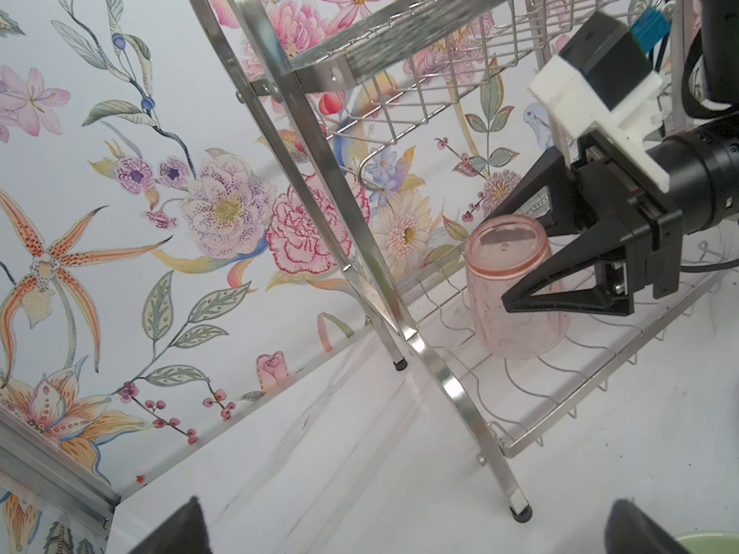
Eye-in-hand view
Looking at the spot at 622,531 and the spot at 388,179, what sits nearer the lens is the spot at 622,531.
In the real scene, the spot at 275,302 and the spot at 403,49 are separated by 0.471 m, point to point.
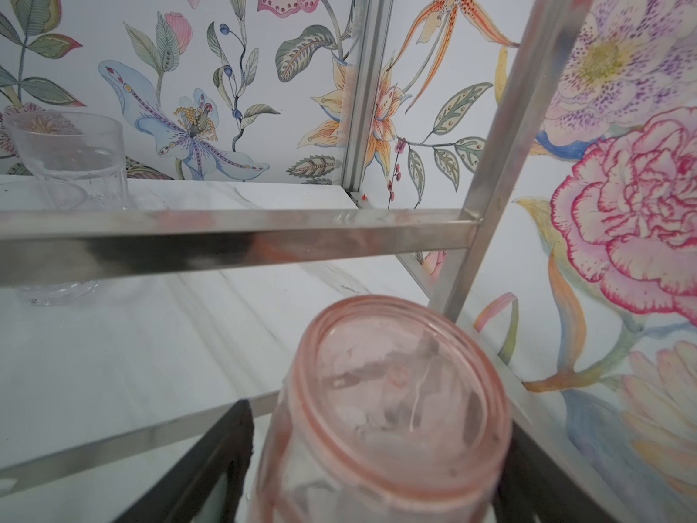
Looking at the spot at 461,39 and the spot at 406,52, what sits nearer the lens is the spot at 461,39.
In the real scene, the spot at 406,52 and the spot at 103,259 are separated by 0.466 m, point to point.
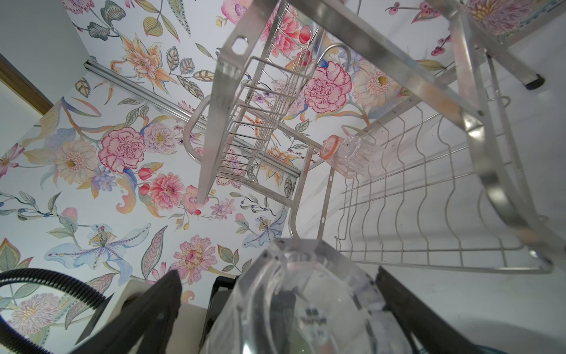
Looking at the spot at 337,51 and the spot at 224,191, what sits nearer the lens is the spot at 337,51.
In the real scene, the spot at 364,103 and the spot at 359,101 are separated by 0.014 m, point to point.
